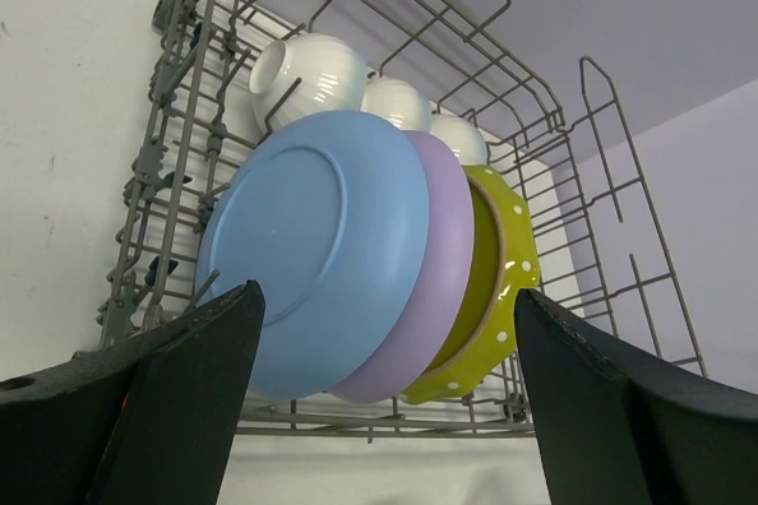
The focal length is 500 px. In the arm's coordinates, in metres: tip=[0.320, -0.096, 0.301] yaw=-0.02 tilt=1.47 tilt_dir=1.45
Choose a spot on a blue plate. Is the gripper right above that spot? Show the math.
Blue plate: at (313, 241)
Spot straight below the gripper: (99, 422)
Error right in the picture ≈ 0.041 m
Error up in the picture ≈ 0.083 m
Picture right, in the arm's axes = (cos(yaw), sin(yaw)) = (cos(-0.02), sin(-0.02)) = (1.000, -0.020)
Picture up, in the arm's axes = (-sin(yaw), cos(yaw)) = (0.020, 1.000)
Move = error right * picture right + error up * picture up = 0.041 * (1.000, -0.020) + 0.083 * (0.020, 1.000) = (0.043, 0.082) m
Goal = tip + move = (0.320, -0.096) + (0.043, 0.082) = (0.363, -0.014) m
Distance to move = sqrt(0.043^2 + 0.082^2) = 0.093 m
Lined up (within 0.02 m)? 0.093 >= 0.02, so no
